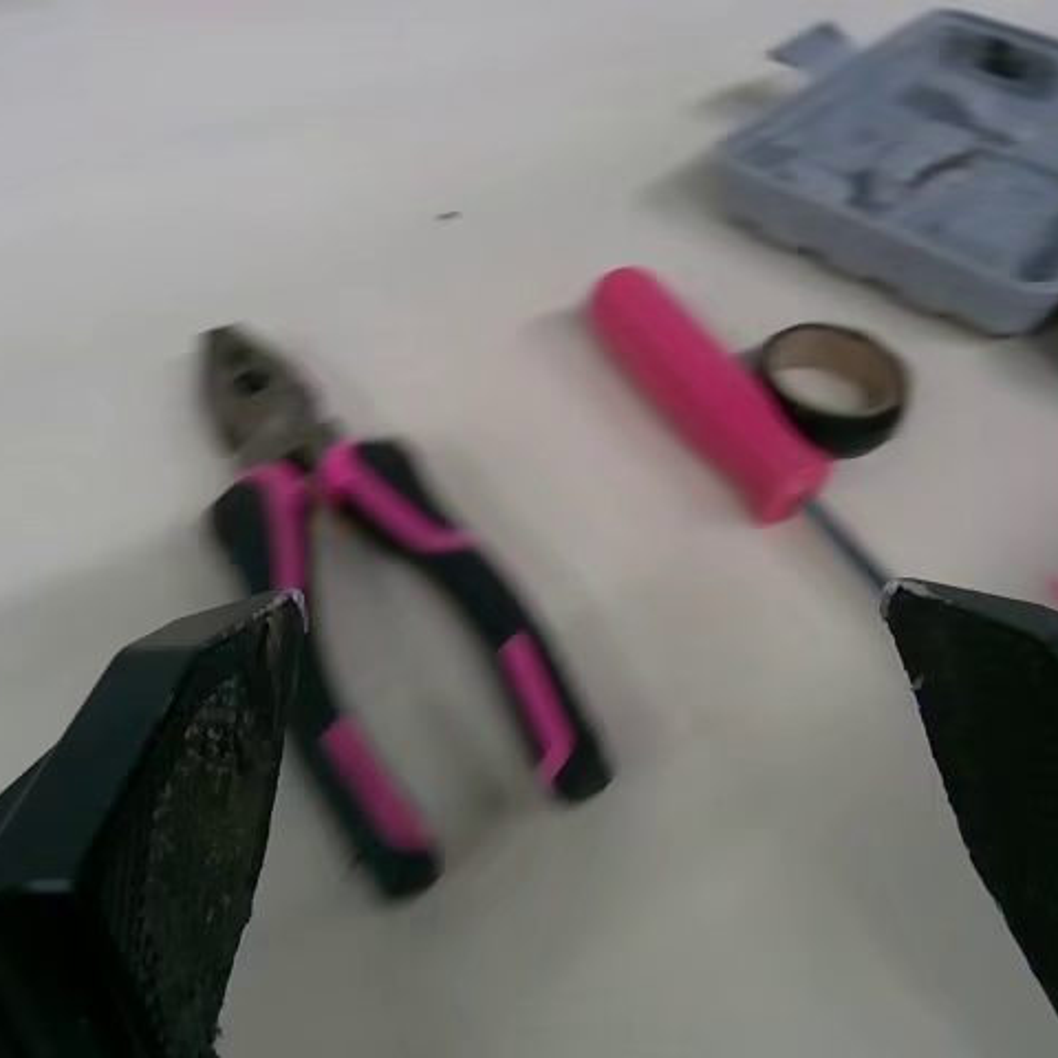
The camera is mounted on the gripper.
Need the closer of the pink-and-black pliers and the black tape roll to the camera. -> The pink-and-black pliers.
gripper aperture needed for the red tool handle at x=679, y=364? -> 22 millimeters.
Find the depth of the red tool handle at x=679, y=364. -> 217 millimeters.
